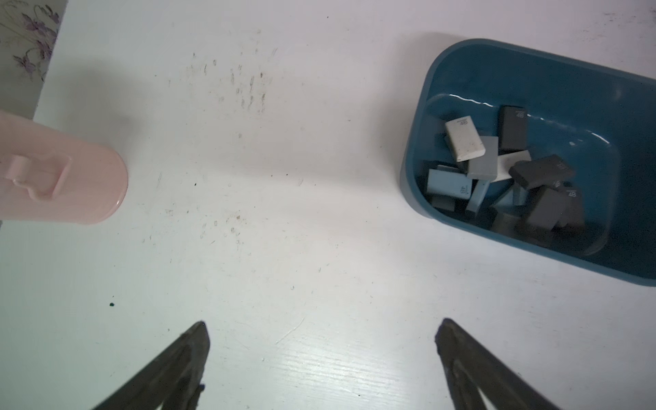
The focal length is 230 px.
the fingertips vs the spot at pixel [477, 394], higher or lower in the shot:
higher
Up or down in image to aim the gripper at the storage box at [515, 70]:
up
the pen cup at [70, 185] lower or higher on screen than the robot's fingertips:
higher
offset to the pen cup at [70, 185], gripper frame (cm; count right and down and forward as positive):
-24.2, -0.2, 14.0
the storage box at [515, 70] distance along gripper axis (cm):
18.9
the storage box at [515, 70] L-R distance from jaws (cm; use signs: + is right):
18.4
